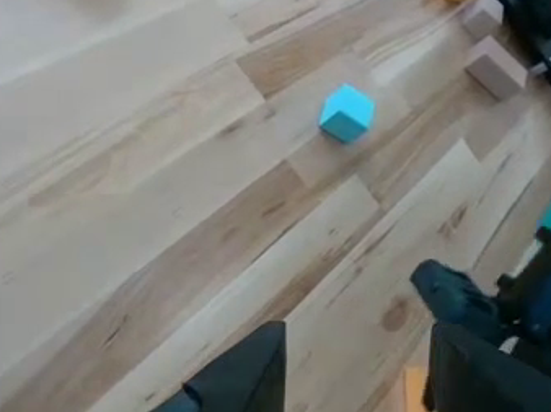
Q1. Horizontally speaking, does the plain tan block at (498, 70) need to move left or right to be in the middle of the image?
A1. Left

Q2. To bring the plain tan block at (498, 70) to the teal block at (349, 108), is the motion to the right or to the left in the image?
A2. Left

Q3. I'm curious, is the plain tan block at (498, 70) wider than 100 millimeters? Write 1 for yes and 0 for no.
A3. 0

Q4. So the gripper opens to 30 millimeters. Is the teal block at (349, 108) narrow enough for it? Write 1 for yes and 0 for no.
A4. 0

